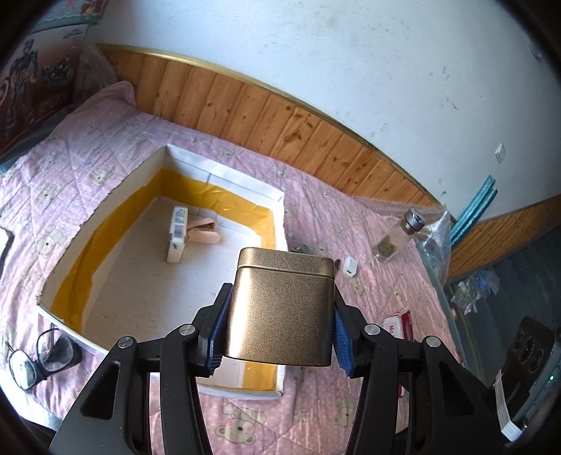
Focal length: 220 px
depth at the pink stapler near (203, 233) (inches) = 13.6
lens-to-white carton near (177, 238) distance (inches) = 10.9
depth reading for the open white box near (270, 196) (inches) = 14.3
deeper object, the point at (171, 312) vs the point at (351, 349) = point at (171, 312)
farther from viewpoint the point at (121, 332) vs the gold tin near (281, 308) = point at (121, 332)
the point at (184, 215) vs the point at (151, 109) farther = point at (151, 109)
